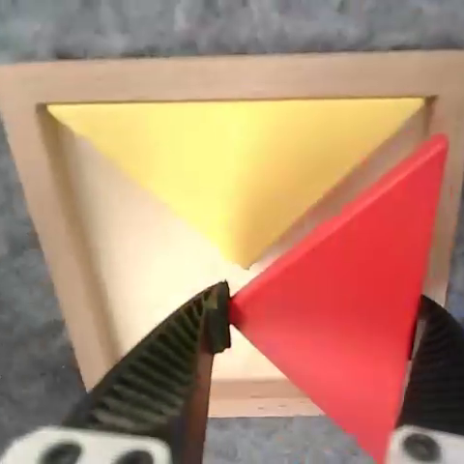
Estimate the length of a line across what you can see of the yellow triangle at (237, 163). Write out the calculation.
Physical span ≈ 4.6 cm
Endpoints: (236, 100), (239, 264)
Apparent span = √((239 - 236)² + (264 - 100)²) = 164 px
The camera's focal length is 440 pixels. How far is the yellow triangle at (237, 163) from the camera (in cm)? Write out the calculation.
Distance from the camera = focal length × physical span / apparent span = 440 × 4.6 / 164 = 12.3 cm
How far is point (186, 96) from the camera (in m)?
0.111
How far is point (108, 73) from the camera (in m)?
0.112
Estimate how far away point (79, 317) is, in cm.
14.3
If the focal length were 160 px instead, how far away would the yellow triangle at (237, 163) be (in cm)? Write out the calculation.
Distance from the camera = focal length × physical span / apparent span = 160 × 4.6 / 164 = 4.5 cm
